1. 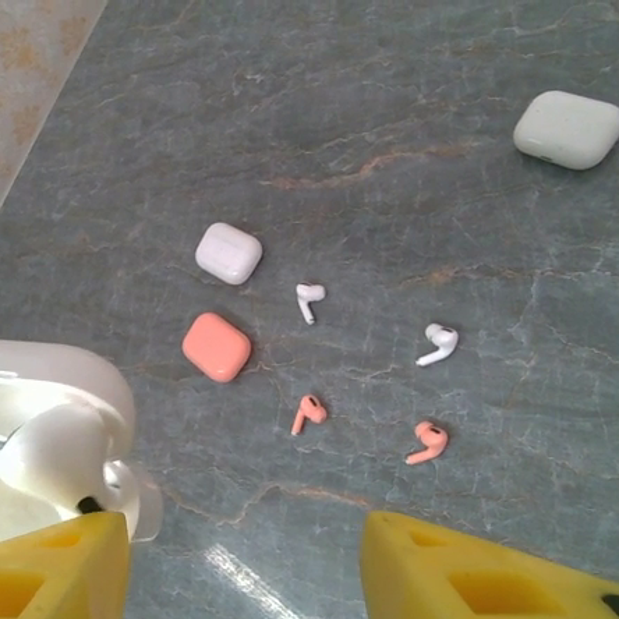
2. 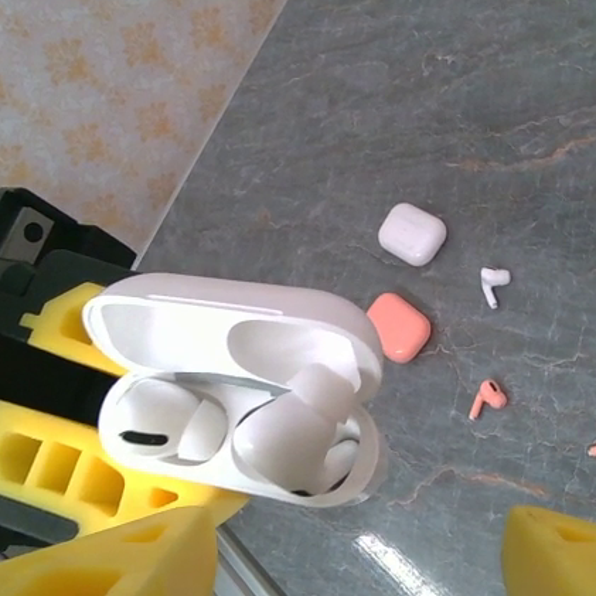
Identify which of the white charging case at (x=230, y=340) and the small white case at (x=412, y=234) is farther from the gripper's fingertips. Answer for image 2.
small white case

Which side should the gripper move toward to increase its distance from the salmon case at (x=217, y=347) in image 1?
right

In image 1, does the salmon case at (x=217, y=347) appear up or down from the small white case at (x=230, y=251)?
down

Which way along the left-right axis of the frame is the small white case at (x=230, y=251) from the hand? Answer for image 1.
left

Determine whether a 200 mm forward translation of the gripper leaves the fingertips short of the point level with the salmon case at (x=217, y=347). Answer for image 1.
Yes

